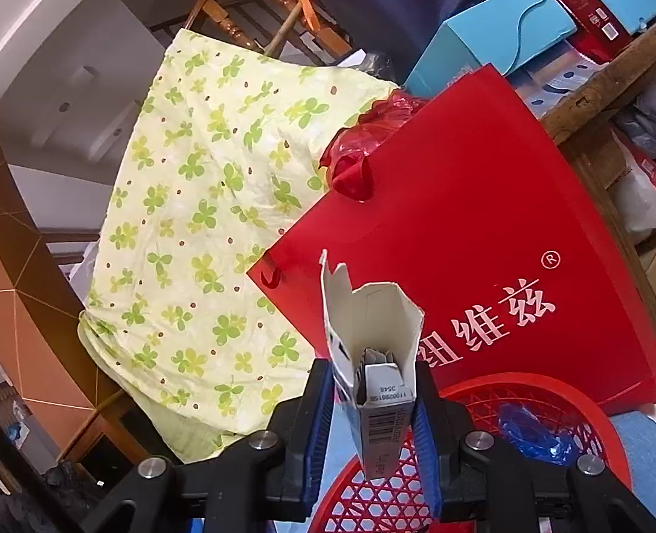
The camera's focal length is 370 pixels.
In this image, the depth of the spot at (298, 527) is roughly 47.1 cm.
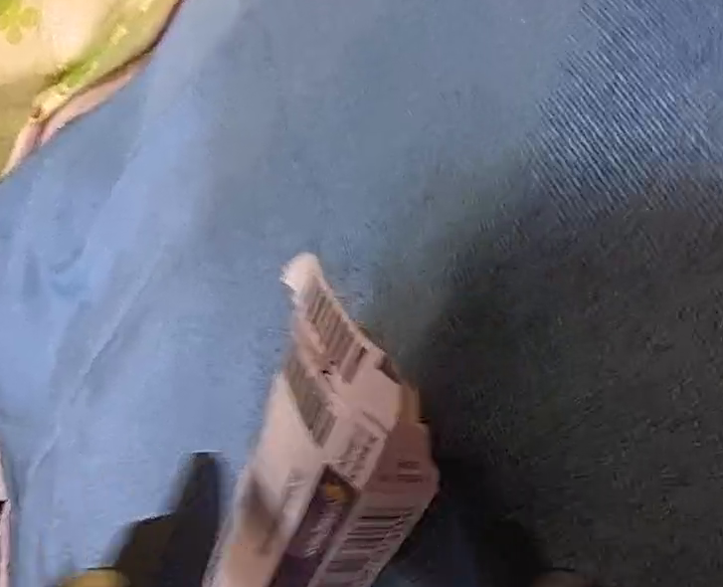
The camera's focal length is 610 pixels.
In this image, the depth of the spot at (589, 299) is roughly 11.6 cm.
